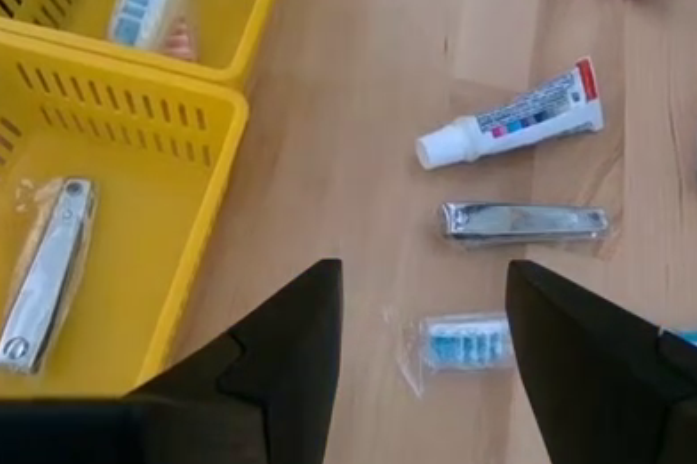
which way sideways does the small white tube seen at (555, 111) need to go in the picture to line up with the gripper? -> left
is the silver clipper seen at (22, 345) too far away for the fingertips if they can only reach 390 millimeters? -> No.
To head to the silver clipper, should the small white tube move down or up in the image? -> down
